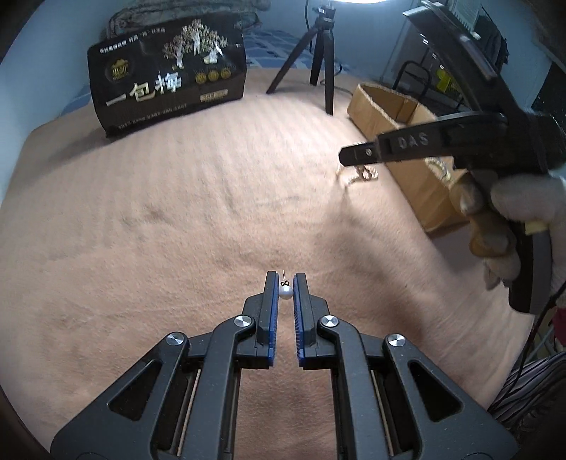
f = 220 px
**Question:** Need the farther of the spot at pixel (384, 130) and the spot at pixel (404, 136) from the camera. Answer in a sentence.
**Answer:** The spot at pixel (384, 130) is the farther one.

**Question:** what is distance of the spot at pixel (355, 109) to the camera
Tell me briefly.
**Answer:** 30.5 centimeters.

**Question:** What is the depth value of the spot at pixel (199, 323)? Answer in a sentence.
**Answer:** I'd estimate 13.8 centimeters.

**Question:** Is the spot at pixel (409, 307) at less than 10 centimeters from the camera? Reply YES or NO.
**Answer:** NO

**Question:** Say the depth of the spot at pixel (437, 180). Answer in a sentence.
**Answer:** The spot at pixel (437, 180) sits about 18.4 centimeters away.

